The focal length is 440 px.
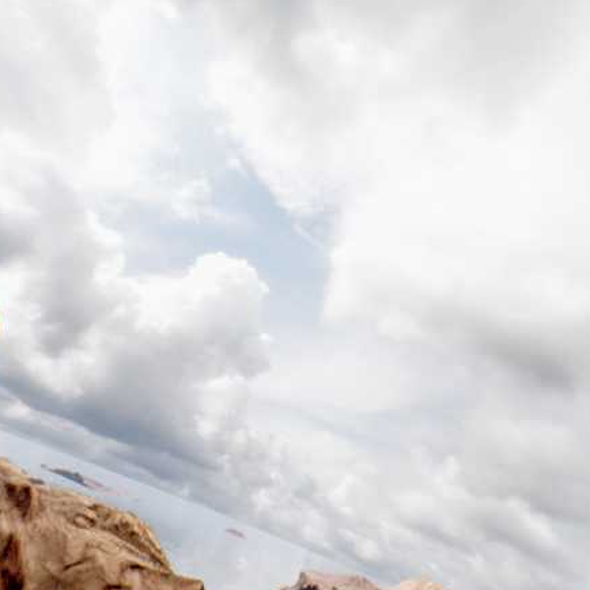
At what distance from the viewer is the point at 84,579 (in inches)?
370

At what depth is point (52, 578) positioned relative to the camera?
29.9ft

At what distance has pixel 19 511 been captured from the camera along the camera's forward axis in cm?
1018

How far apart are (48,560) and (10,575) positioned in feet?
4.64

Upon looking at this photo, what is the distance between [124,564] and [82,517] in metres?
3.91

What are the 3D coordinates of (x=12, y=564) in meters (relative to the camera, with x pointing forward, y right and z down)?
(8.48, -5.41, 5.13)

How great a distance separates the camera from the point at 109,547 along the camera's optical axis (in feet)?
37.0

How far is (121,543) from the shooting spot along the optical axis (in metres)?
13.2

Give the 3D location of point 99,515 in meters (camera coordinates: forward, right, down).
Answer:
(14.01, -6.20, 6.94)

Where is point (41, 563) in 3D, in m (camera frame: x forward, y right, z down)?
(9.40, -5.39, 5.65)

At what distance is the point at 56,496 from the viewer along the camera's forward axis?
14308 millimetres

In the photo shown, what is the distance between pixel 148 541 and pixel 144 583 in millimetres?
4401

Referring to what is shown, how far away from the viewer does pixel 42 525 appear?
34.3 feet

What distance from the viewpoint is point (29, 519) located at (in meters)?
10.3

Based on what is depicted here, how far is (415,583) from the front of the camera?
67027 millimetres
